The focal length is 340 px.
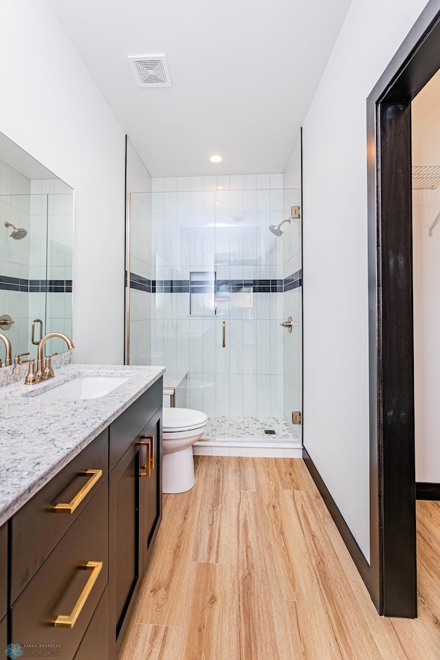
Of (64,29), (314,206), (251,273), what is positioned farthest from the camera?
(251,273)

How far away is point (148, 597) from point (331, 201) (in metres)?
2.04

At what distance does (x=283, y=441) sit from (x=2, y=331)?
2140mm

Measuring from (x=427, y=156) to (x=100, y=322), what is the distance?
2205mm

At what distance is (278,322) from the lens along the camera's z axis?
10.7ft

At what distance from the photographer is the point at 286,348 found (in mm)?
3135

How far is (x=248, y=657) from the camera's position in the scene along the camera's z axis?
3.56ft

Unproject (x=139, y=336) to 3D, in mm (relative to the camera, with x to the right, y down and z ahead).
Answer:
(-702, 57, 2930)

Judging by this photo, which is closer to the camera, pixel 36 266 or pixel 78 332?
pixel 36 266

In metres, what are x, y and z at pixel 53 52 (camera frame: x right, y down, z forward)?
(-0.79, -1.31, 1.59)

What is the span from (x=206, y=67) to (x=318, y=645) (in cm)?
271

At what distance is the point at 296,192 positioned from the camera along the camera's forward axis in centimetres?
273

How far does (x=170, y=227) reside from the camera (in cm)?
323

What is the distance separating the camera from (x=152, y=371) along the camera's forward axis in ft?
5.21

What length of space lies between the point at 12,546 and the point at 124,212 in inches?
102

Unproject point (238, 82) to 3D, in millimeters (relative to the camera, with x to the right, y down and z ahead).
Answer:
(116, -1513, 2064)

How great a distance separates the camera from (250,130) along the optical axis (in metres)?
2.59

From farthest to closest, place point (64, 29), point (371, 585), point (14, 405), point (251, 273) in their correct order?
point (251, 273) > point (64, 29) > point (371, 585) > point (14, 405)

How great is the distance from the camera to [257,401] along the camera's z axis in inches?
127

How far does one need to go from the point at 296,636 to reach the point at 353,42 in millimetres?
2400

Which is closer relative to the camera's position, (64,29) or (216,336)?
(64,29)

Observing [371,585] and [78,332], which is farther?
[78,332]

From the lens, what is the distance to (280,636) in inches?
45.5
